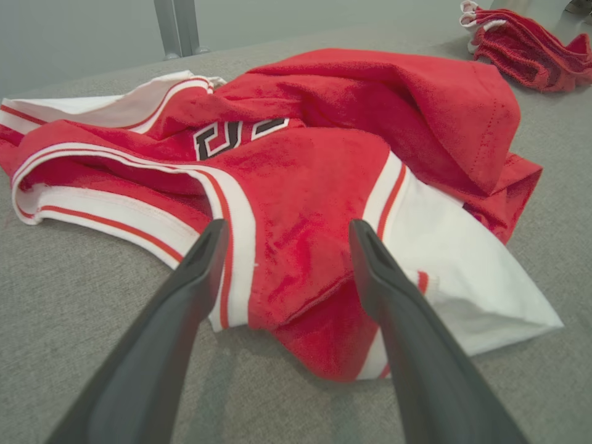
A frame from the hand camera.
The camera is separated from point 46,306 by 0.140 m.
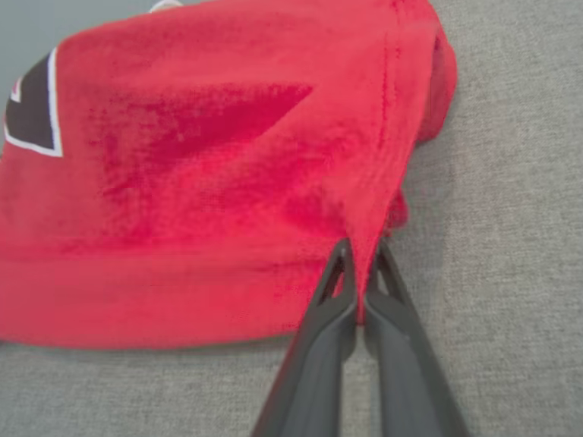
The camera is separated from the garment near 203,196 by 0.153 m.
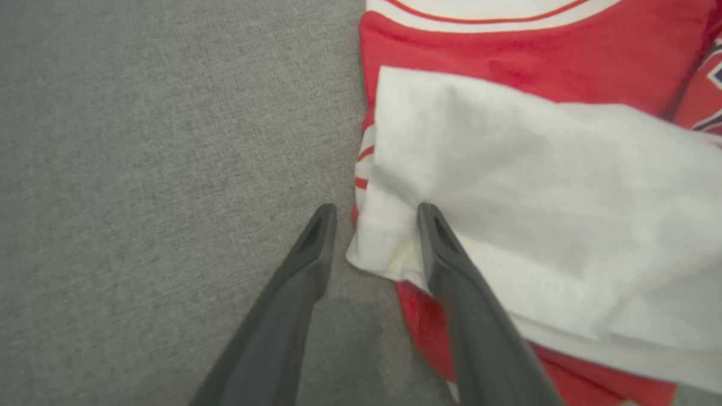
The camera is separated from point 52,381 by 0.090 m.
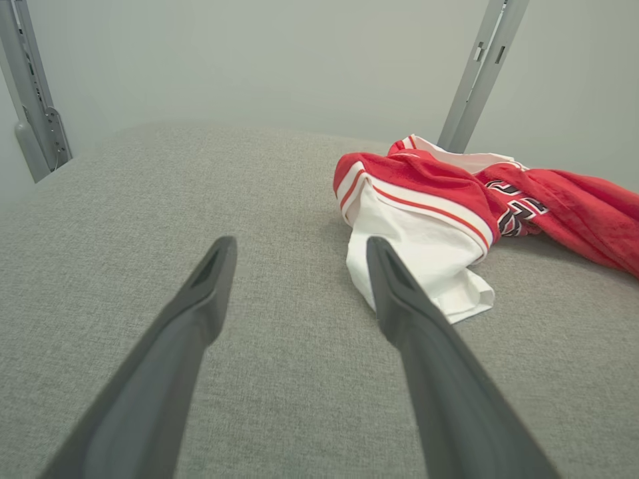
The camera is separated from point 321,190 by 0.339 m.
